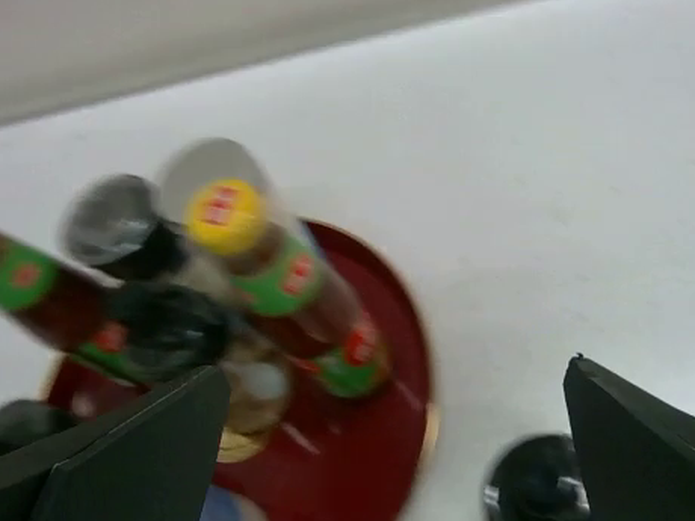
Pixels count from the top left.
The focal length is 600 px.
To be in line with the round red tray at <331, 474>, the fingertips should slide 4.7 centimetres to the left.
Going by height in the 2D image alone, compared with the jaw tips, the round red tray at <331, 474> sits lower.
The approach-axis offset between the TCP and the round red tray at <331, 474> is 7.8 centimetres.
